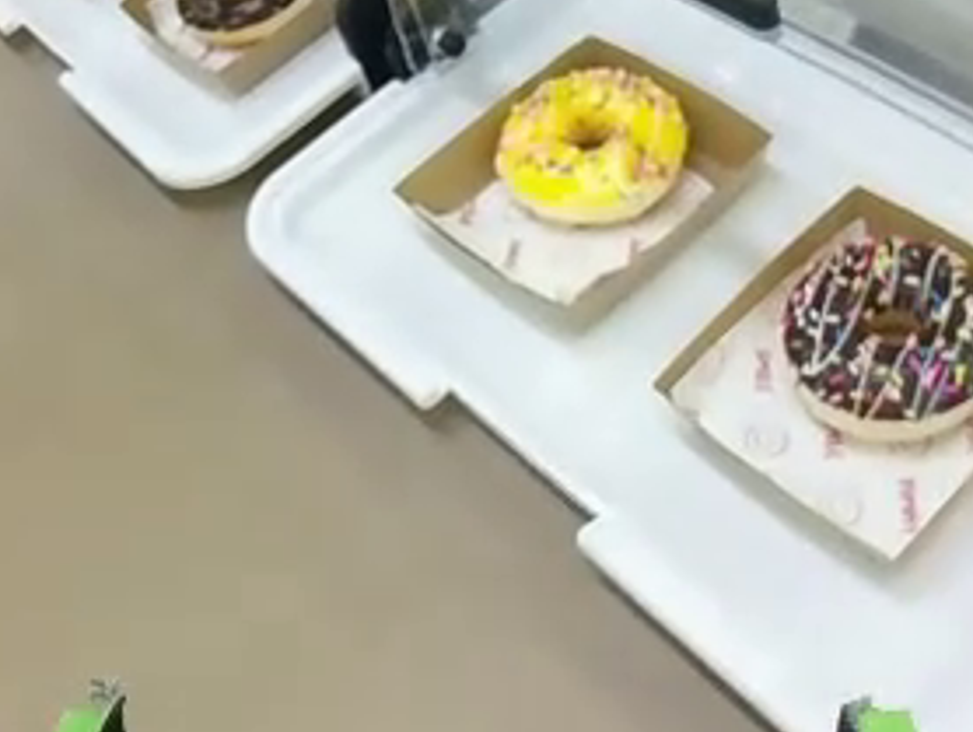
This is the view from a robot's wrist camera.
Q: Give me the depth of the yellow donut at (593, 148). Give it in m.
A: 0.606
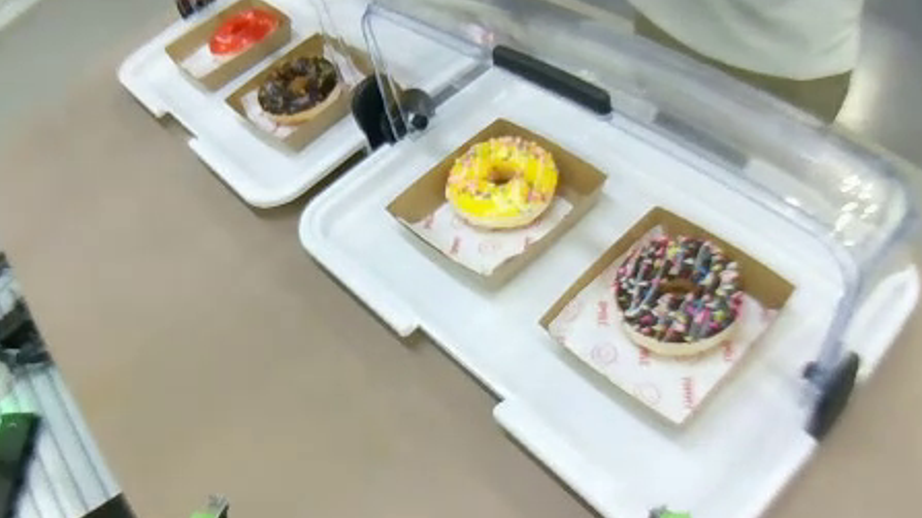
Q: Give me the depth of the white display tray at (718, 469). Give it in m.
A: 0.448
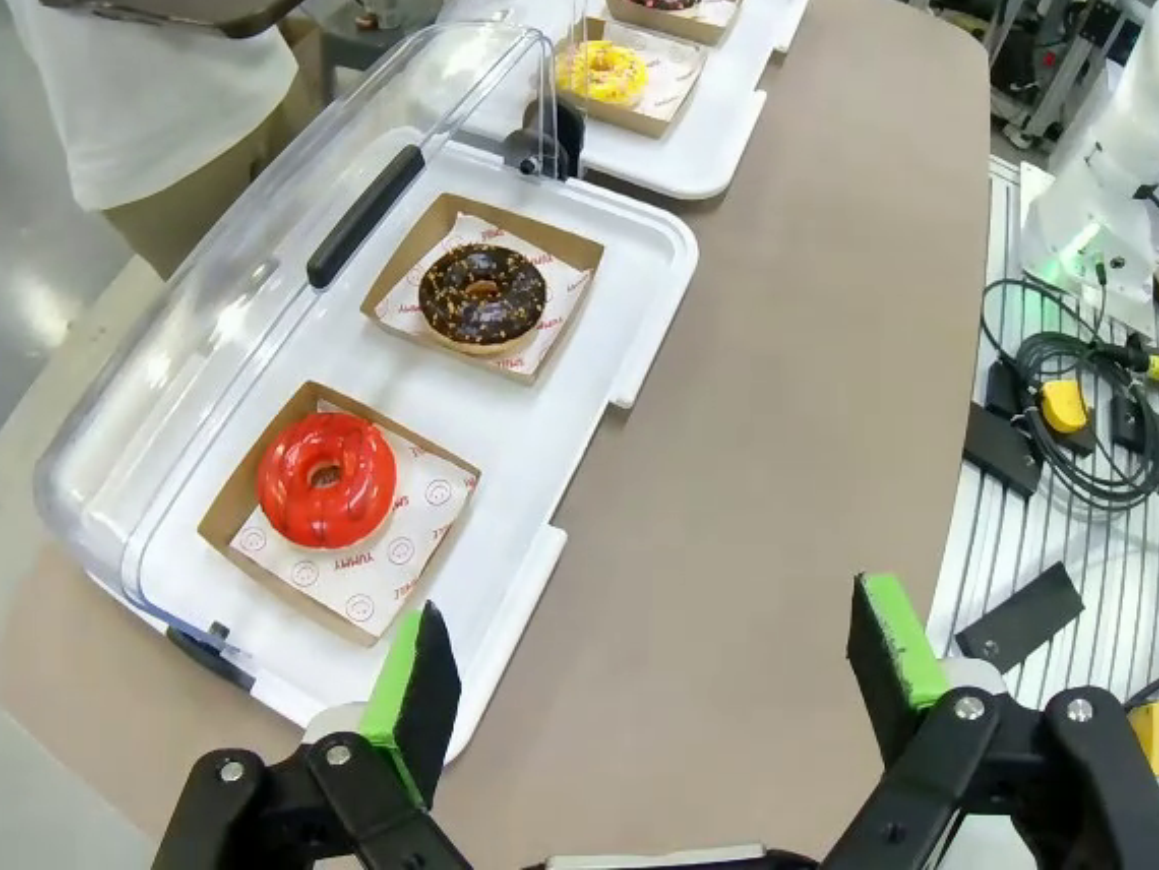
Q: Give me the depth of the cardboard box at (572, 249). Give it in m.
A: 0.567
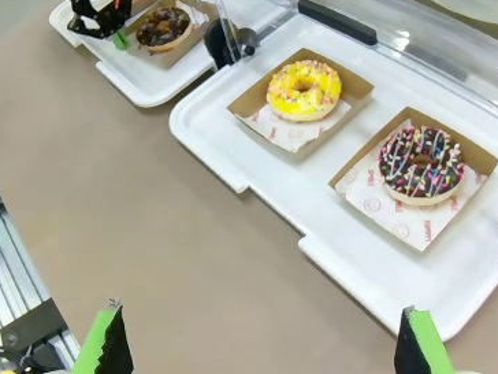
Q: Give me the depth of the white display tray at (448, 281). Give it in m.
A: 0.447
